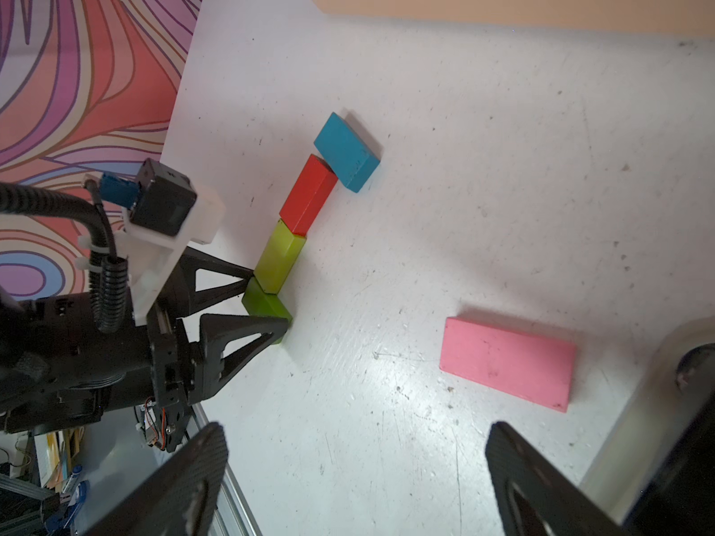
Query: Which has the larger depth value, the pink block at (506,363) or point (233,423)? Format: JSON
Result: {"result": "point (233,423)"}
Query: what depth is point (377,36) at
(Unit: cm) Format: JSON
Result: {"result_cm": 24.2}
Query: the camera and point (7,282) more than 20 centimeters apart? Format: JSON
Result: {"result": true}
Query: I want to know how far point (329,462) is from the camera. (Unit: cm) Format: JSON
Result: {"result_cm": 23.3}
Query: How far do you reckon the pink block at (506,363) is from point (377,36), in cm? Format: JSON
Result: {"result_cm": 24.5}
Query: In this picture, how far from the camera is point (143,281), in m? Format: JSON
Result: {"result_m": 0.194}
